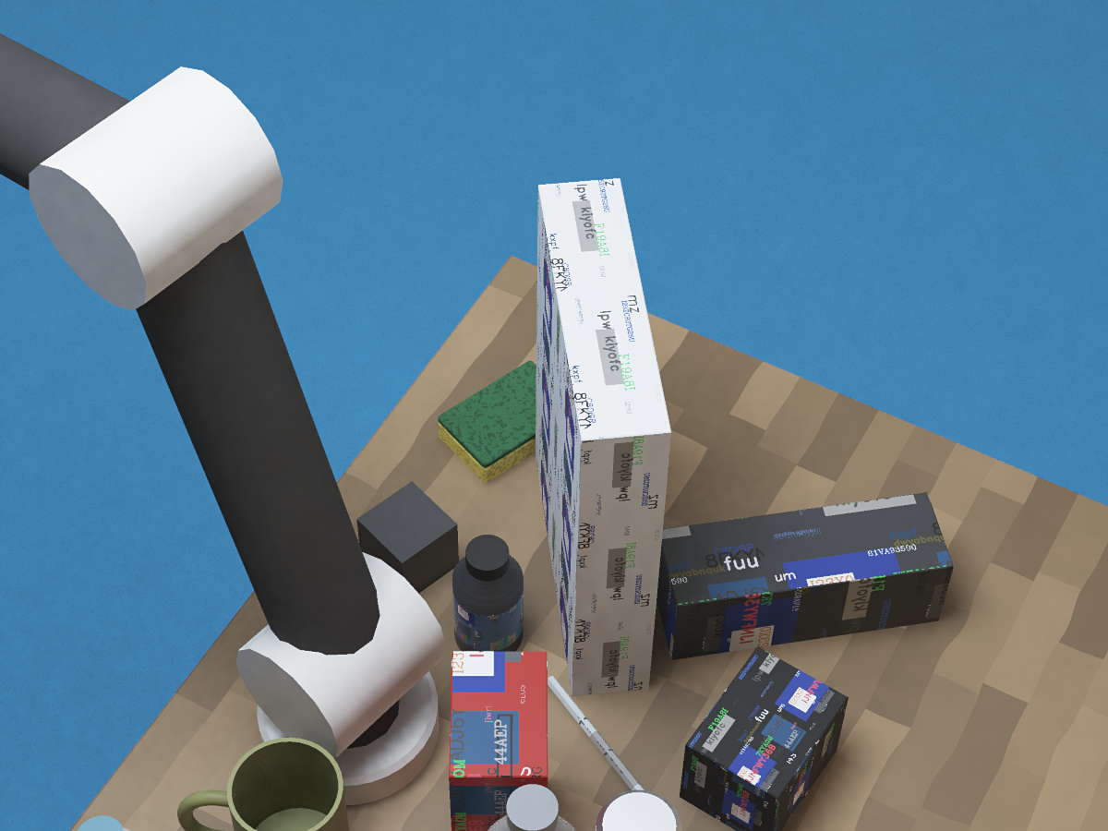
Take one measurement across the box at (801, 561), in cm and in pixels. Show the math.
Physical span ≈ 9.4 cm
Edge pixels: (794, 511), (813, 639)
Span in the image = √((813 − 794)² + (639 − 511)²) = 129 px
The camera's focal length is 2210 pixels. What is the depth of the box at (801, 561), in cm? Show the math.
Depth = focal length × physical span ÷ span in the image = 2210 × 9.4 ÷ 129 = 161.0 cm
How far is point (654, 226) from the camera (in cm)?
284.8
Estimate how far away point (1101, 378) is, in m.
2.701
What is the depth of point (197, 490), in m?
2.578
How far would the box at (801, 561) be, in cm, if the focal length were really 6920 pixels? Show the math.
Depth = focal length × physical span ÷ span in the image = 6920 × 9.4 ÷ 129 = 504.2 cm
